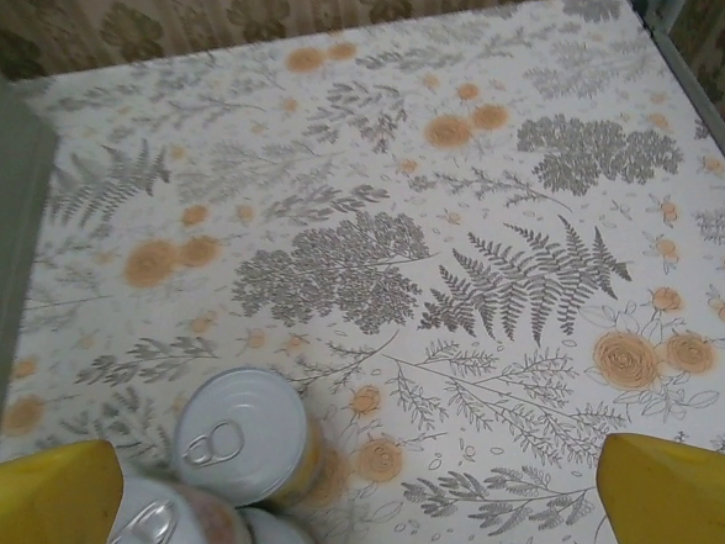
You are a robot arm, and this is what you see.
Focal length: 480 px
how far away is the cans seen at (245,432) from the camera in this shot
approx. 26.2 centimetres
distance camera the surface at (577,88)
approx. 44.8 centimetres
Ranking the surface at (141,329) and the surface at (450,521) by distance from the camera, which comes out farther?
the surface at (141,329)
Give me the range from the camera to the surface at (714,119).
approx. 45.6 centimetres
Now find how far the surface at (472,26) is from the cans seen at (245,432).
approx. 46.0 centimetres
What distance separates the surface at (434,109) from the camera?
approx. 45.3 centimetres
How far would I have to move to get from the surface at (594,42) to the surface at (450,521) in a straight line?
approx. 45.6 centimetres
